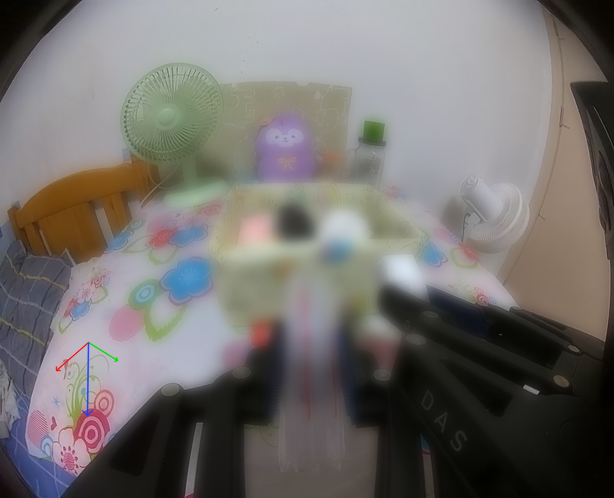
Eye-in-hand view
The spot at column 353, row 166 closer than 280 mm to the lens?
No
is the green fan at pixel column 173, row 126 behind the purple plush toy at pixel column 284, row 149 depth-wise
No
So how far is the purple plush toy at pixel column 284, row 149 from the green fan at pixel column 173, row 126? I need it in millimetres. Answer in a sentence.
I get 261 mm.
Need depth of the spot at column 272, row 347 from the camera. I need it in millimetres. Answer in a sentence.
The camera is 90 mm from the spot at column 272, row 347.
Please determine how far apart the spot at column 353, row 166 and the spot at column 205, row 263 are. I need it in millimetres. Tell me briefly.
Straight line: 434 mm.
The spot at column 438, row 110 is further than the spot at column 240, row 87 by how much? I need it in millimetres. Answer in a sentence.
The spot at column 438, row 110 sits 92 mm further back.
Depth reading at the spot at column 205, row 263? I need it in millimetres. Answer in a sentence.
I'd say 311 mm.
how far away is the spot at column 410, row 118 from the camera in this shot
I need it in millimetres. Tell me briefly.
Depth: 577 mm.
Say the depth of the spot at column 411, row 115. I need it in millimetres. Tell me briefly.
572 mm, roughly.
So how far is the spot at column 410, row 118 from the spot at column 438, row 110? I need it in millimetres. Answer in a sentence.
It comes to 127 mm.
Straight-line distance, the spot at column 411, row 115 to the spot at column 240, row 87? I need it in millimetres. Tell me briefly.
Somewhere around 508 mm.
